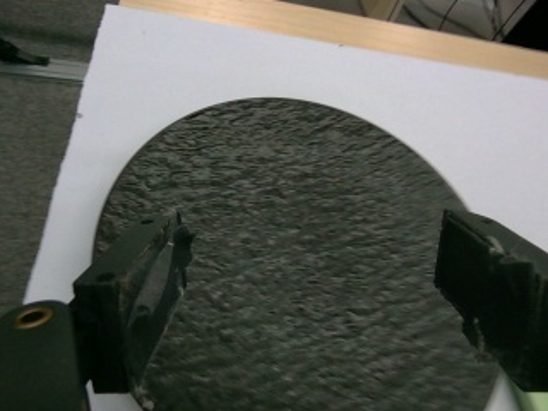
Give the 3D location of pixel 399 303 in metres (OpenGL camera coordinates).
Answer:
(0.070, -0.055, -0.206)

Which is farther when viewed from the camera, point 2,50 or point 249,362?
point 2,50

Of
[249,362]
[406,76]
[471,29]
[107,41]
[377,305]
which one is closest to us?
[249,362]

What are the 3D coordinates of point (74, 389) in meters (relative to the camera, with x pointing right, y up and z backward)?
(-0.026, -0.024, -0.049)

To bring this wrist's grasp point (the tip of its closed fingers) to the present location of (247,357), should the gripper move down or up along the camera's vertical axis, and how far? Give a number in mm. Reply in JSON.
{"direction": "down", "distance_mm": 64}

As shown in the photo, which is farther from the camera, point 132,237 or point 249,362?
point 249,362

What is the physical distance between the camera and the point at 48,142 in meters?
0.949

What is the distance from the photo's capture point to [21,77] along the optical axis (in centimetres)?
103.6

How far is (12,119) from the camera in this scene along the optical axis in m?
0.961

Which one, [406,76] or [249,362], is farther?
[406,76]

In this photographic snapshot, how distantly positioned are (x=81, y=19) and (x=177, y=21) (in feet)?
3.615

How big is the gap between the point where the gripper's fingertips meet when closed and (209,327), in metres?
0.094

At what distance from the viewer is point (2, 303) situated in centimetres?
73.9

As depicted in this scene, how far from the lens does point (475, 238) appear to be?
8.5 cm

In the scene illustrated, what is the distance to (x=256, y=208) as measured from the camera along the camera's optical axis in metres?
0.222

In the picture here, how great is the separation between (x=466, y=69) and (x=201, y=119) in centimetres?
31.4

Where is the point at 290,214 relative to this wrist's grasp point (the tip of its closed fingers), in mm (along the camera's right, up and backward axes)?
(-2, 2, -112)

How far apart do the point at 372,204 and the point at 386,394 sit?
4.29 inches

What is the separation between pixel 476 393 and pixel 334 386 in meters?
0.073

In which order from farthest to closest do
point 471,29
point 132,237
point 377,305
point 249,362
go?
1. point 471,29
2. point 377,305
3. point 249,362
4. point 132,237

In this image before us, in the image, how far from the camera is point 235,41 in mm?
322

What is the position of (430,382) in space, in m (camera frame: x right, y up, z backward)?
(0.079, -0.090, -0.185)

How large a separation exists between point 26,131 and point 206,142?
37.08 inches

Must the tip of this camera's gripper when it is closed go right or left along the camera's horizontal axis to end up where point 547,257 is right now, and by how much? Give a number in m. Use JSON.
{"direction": "right", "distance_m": 0.042}

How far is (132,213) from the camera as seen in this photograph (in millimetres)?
193

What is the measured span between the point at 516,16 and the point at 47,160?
5.188 feet

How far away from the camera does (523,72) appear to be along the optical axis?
489 mm
